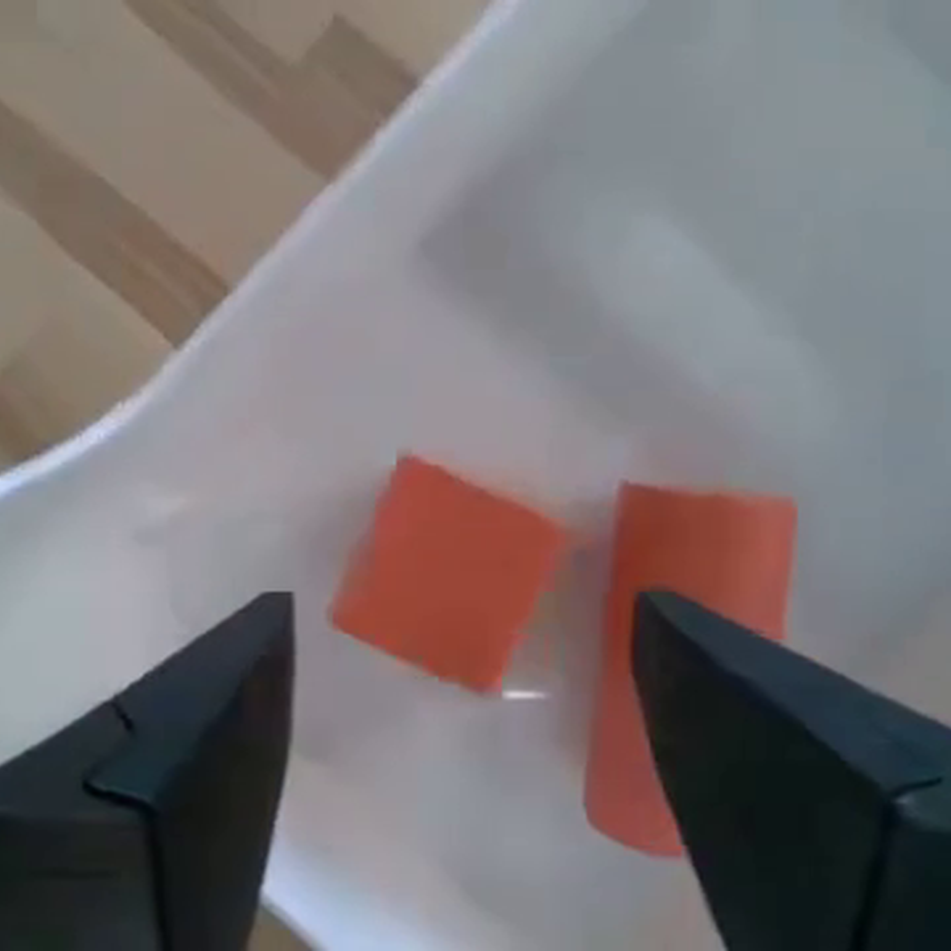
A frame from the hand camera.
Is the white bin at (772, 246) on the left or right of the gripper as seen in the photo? Right.
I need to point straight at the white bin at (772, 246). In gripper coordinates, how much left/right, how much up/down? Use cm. 6.3 centimeters to the right; 3.9 centimeters up.
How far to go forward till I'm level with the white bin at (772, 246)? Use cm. Roughly 7.5 centimeters.
